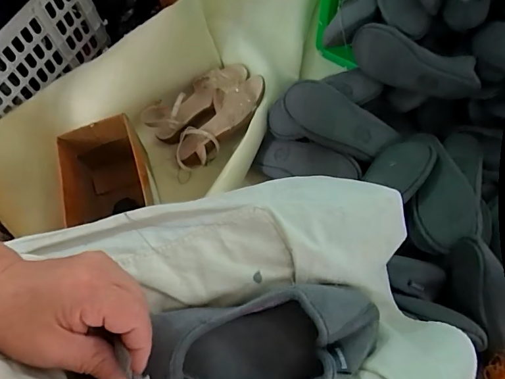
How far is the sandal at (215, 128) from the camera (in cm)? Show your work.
Edge pixels: (179, 164), (264, 80)
Actual size across the view ≈ 25.7 cm
Size in pixels = √((264 − 179)² + (164 − 80)²) = 120 px
Focal length ≈ 400 px
Depth = focal length × actual size / size in pixels = 400 × 25.7 / 120 = 85.7 cm
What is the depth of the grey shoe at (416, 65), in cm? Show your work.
Edge pixels: (352, 42), (480, 89)
Actual size across the view ≈ 24.9 cm
Size in pixels = √((480 − 352)² + (89 − 42)²) = 136 px
Depth = focal length × actual size / size in pixels = 400 × 24.9 / 136 = 73.2 cm
